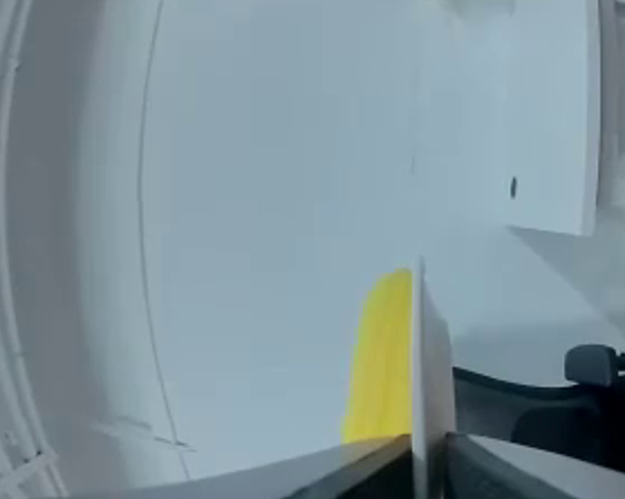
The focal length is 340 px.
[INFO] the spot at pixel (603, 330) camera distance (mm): 864
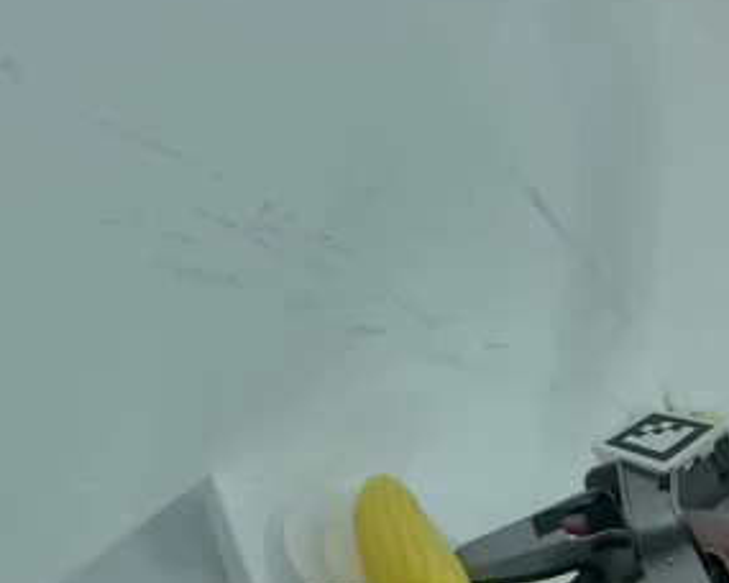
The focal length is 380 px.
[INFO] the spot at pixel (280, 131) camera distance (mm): 224
